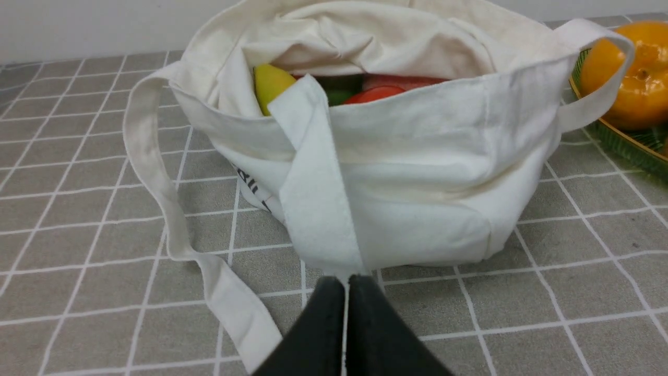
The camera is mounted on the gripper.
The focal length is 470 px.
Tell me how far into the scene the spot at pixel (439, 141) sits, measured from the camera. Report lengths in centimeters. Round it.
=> It's about 23 cm away.
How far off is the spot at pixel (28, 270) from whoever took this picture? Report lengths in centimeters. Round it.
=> It's about 30 cm away.
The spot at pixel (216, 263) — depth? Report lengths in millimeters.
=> Depth: 293 mm.
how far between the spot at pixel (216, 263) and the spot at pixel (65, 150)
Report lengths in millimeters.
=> About 198 mm apart.
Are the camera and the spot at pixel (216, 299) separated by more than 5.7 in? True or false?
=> true
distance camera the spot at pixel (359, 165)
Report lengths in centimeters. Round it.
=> Close to 23 cm.
